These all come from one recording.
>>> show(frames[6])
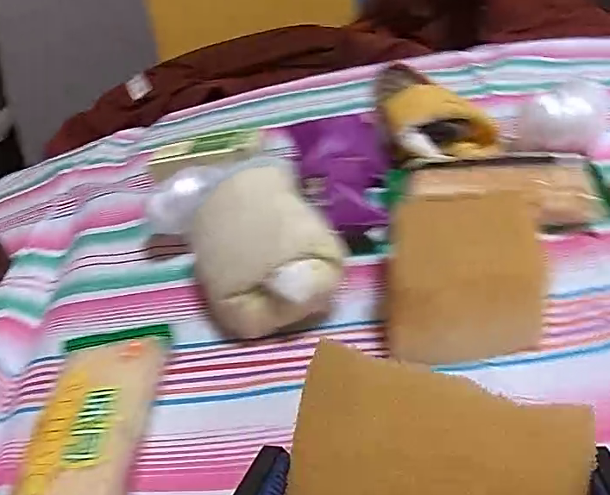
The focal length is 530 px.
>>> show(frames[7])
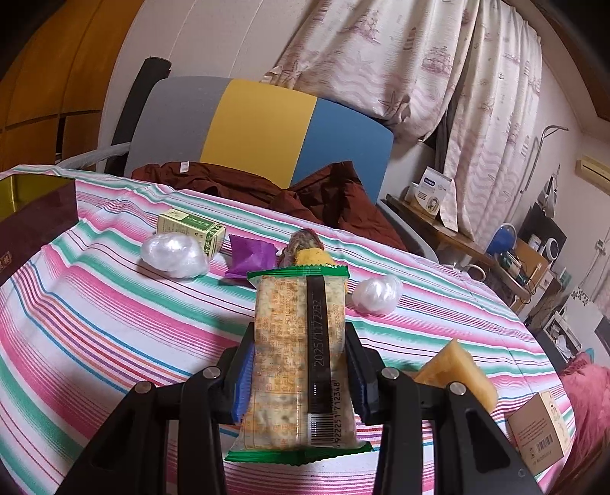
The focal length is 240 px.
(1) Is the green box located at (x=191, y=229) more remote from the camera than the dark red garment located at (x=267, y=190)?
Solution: no
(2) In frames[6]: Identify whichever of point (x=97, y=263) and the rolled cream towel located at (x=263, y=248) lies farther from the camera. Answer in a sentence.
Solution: The farther one is point (x=97, y=263).
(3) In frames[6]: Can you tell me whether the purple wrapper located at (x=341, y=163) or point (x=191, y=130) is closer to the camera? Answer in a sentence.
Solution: It looks like the purple wrapper located at (x=341, y=163) is nearer.
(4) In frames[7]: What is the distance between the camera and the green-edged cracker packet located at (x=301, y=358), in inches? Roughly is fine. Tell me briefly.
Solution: 4 inches, roughly.
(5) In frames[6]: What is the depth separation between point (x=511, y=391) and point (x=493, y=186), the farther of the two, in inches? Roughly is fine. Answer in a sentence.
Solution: My estimate is 3 inches.
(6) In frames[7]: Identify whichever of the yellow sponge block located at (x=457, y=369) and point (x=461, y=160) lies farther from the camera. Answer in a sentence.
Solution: Point (x=461, y=160) is more distant.
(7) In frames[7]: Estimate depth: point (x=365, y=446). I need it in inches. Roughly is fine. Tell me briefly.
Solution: Close to 3 inches.
